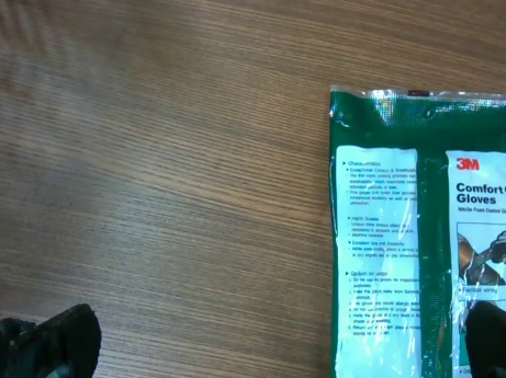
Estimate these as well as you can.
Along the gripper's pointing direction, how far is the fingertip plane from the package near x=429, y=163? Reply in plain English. The package near x=429, y=163 is 0.147 m ahead.
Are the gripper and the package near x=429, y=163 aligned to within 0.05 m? No
